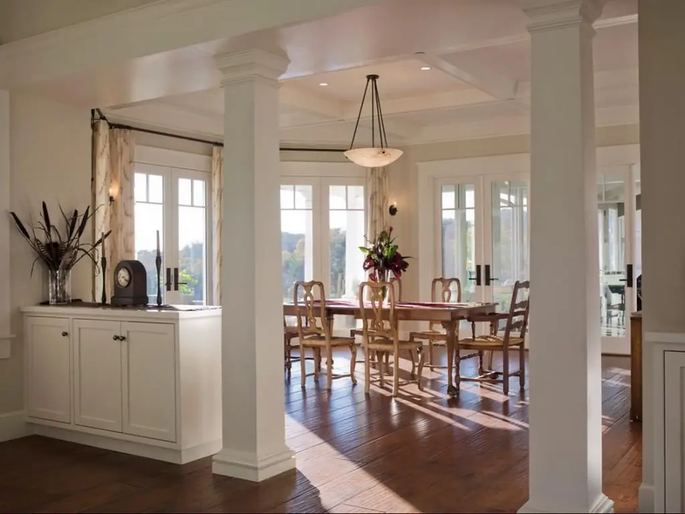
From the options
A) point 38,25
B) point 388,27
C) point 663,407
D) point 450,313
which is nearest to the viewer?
point 663,407

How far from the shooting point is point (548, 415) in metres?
3.29

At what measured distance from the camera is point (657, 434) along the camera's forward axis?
125 inches

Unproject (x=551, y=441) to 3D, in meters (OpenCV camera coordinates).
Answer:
(0.92, 0.81, 3.28)

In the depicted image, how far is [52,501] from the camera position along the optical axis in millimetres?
3855

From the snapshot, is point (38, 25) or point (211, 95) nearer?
point (38, 25)

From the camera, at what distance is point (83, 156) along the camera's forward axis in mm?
5785

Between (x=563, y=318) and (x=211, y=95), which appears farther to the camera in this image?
(x=211, y=95)

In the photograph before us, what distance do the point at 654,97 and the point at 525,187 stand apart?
596 centimetres

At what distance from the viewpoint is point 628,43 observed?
6.69 m

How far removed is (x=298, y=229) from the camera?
9.97 meters

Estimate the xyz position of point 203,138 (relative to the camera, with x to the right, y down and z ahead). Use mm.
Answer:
(-1669, -1423, 9008)

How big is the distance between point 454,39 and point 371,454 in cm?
253

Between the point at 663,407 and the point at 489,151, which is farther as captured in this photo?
the point at 489,151

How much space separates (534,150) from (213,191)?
616cm

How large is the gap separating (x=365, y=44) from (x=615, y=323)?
6041mm

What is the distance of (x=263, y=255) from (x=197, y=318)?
2.16ft

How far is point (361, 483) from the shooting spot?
4.07 metres

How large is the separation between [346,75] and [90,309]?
381 centimetres

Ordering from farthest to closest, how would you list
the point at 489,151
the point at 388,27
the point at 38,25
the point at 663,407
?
1. the point at 489,151
2. the point at 38,25
3. the point at 388,27
4. the point at 663,407

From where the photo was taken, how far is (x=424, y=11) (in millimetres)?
3691

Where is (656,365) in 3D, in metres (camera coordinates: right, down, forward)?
(1.34, 0.46, 3.20)

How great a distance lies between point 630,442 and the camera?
4.92m
